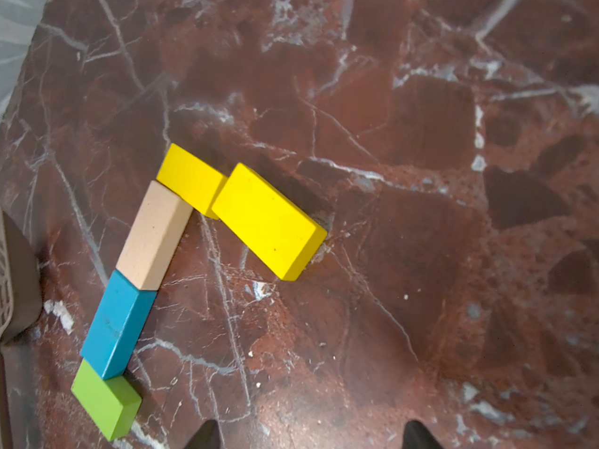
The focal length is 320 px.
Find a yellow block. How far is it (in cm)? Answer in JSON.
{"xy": [271, 225], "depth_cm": 16.0}
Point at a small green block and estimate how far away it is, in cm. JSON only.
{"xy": [111, 401], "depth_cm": 19.7}
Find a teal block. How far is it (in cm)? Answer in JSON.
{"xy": [124, 307], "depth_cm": 19.9}
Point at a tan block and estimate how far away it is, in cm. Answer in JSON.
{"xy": [161, 217], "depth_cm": 19.5}
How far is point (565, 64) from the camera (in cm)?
12.8
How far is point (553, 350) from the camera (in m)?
0.119
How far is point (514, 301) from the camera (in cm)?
12.6
